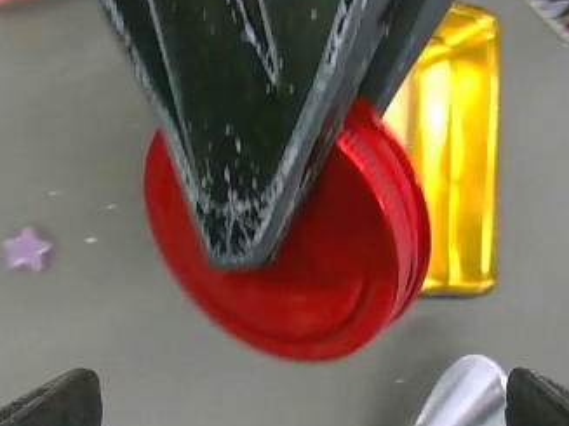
How much further from the lens than the spot at 536,416 is the spot at 122,179 in mm? A rough figure will do. Answer in JSON.
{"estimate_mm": 250}
Give me the direct distance from the spot at 107,379 to the spot at 548,70. [mm] A rough figure will do. Answer in JSON.
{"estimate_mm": 371}
how far away is the spot at 432,317 from the camera in this shot
[mm] A rough figure will do. Answer in JSON.
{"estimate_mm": 438}
how far away is the spot at 548,70 from the camera in this shot
[mm] A rough figure will do. Answer in JSON.
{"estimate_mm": 497}
How far is the spot at 458,23 from where the picture was taken in mm? A rough figure will do. Answer in JSON.
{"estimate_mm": 424}
